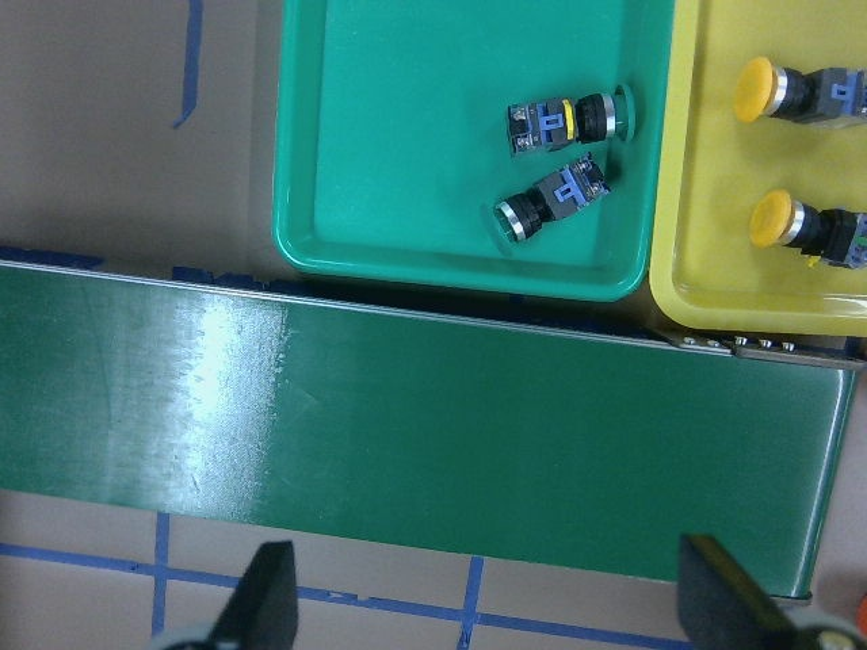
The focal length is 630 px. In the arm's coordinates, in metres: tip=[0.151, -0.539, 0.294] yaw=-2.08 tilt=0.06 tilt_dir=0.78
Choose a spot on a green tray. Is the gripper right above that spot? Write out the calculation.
Green tray: at (396, 165)
Where the gripper would land: (477, 383)
Offset right in the picture ≈ -0.053 m
Offset up in the picture ≈ 0.142 m
Picture right, in the arm's axes = (cos(yaw), sin(yaw)) = (cos(-2.08), sin(-2.08)) = (-0.487, -0.873)
Picture up, in the arm's axes = (-sin(yaw), cos(yaw)) = (0.873, -0.487)
Move = offset right × picture right + offset up × picture up = -0.053 × (-0.487, -0.873) + 0.142 × (0.873, -0.487) = (0.150, -0.023) m
Target = tip + move = (0.151, -0.539) + (0.150, -0.023) = (0.301, -0.562) m
Distance to move = √(0.150² + (-0.023)²) = 0.152 m
Lined up (within 0.02 m)? 0.152 ≥ 0.02, so no
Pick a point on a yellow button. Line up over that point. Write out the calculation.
Yellow button: at (753, 91)
Where the gripper would land: (477, 383)
Offset right in the picture ≈ 0.175 m
Offset up in the picture ≈ 0.178 m
Picture right, in the arm's axes = (cos(yaw), sin(yaw)) = (cos(-2.08), sin(-2.08)) = (-0.487, -0.873)
Picture up, in the arm's axes = (-sin(yaw), cos(yaw)) = (0.873, -0.487)
Move = offset right × picture right + offset up × picture up = 0.175 × (-0.487, -0.873) + 0.178 × (0.873, -0.487) = (0.070, -0.239) m
Target = tip + move = (0.151, -0.539) + (0.070, -0.239) = (0.221, -0.778) m
Distance to move = √(0.070² + (-0.239)²) = 0.249 m
Lined up already (within 0.02 m)? 0.249 ≥ 0.02, so no
